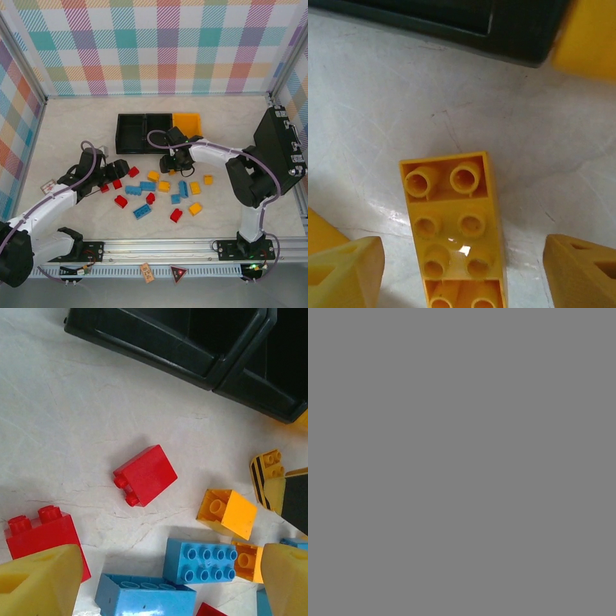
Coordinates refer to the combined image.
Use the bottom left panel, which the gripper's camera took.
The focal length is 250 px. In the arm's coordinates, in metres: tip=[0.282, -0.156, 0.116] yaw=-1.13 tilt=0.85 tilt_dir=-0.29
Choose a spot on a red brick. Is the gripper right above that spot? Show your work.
Red brick: at (44, 534)
Going straight down, the gripper lands at: (83, 530)
Gap right in the image ≈ -0.029 m
Gap up in the image ≈ 0.004 m
Image right, in the arm's axes = (cos(yaw), sin(yaw)) = (cos(-1.13), sin(-1.13)) = (0.427, -0.904)
Image up, in the arm's axes = (-sin(yaw), cos(yaw)) = (0.904, 0.427)
Move = gap right · image right + gap up · image up = -0.029 · (0.427, -0.904) + 0.004 · (0.904, 0.427) = (-0.009, 0.028) m
Target = tip + move = (0.282, -0.156) + (-0.009, 0.028) = (0.273, -0.128) m
Length of the move = √((-0.009)² + 0.028²) = 0.029 m
Lined up (within 0.02 m)? 0.029 ≥ 0.02, so no
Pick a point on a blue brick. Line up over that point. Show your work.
Blue brick: at (199, 559)
Going straight down, the gripper lands at: (83, 530)
Gap right in the image ≈ 0.088 m
Gap up in the image ≈ -0.027 m
Image right, in the arm's axes = (cos(yaw), sin(yaw)) = (cos(-1.13), sin(-1.13)) = (0.427, -0.904)
Image up, in the arm's axes = (-sin(yaw), cos(yaw)) = (0.904, 0.427)
Move = gap right · image right + gap up · image up = 0.088 · (0.427, -0.904) + (-0.027) · (0.904, 0.427) = (0.013, -0.091) m
Target = tip + move = (0.282, -0.156) + (0.013, -0.091) = (0.295, -0.247) m
Length of the move = √(0.013² + (-0.091)²) = 0.092 m
Lined up before moving (within 0.02 m)? 0.092 ≥ 0.02, so no
